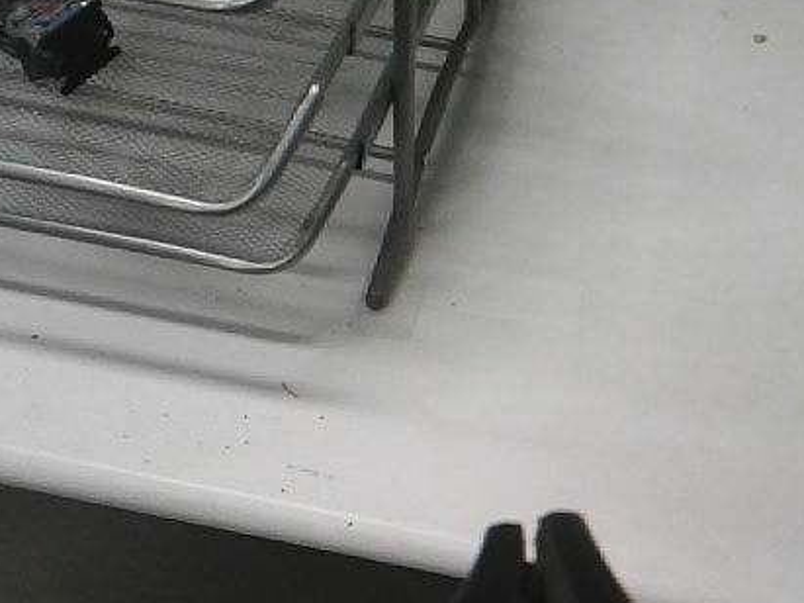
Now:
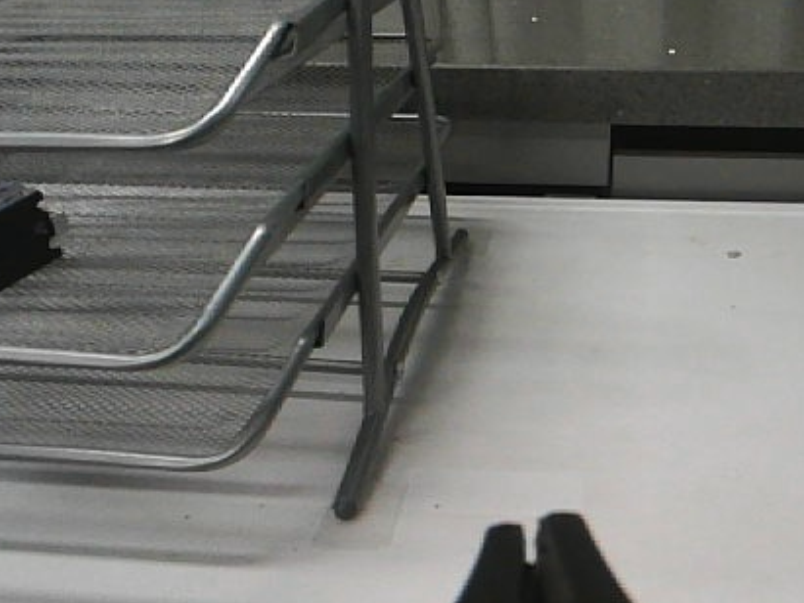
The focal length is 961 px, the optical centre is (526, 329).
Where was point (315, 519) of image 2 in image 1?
[350, 305]
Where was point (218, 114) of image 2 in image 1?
out of view
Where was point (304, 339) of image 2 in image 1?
[345, 162]
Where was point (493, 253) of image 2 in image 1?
[522, 8]
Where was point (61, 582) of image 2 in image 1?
[139, 342]
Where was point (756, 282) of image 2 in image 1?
[773, 79]
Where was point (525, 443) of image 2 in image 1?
[534, 245]
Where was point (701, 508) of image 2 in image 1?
[677, 330]
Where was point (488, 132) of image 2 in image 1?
out of view
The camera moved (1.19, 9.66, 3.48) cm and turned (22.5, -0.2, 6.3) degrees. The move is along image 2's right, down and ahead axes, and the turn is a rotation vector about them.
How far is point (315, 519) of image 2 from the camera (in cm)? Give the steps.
Same point in image 1: (350, 305)
Lens distortion: small
With the camera's turn undone = (350, 305) rotated by (-22.5, 0.2, -6.3) degrees = (361, 720)
Parallax in y = 720 - 519 = 201 px
Pixels from centre = 720 - 329 = 391 px
Depth = (focal length × move down - pixels from centre × move ahead) / parallax = (961 × 9.66 - 391 × 3.48) / 201 = (9283.26 - 1360.68) / 201 = 7922.58 / 201 = 39.4 cm
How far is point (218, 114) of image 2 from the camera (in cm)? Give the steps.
Same point in image 1: out of view, so can't triangulate
Depth ≈ 31.4 cm
